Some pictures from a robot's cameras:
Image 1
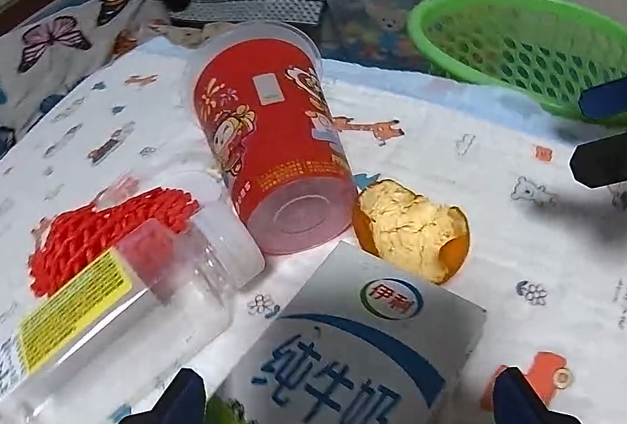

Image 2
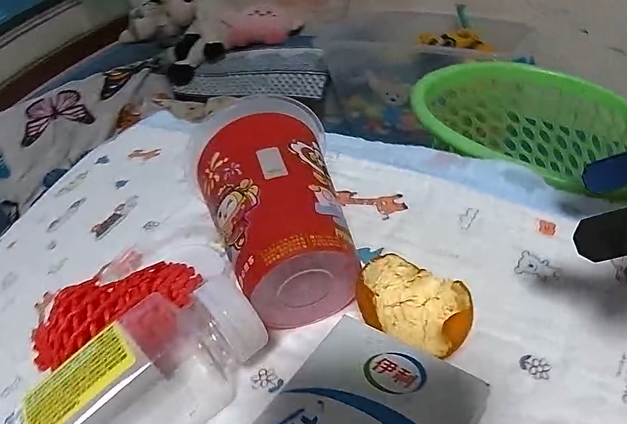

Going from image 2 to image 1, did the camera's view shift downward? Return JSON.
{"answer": "yes"}

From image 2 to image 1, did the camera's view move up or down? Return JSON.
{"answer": "down"}

